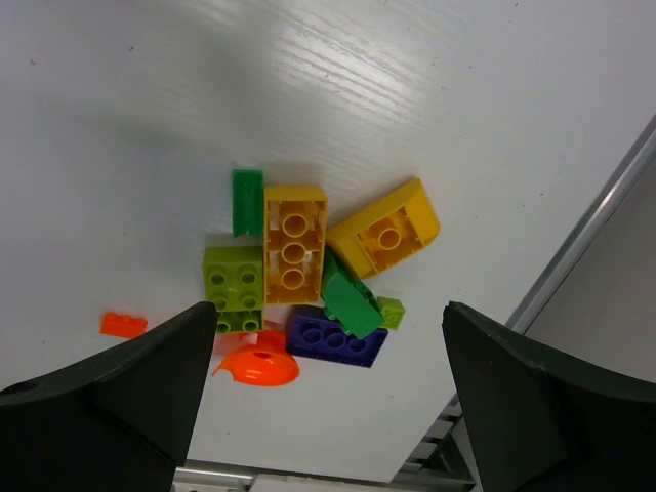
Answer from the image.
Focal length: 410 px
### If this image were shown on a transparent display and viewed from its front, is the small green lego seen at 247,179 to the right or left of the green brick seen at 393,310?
left

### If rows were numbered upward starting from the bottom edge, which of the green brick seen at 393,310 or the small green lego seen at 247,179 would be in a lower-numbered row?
the green brick

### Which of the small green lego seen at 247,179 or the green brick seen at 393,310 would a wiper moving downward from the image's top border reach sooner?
the small green lego

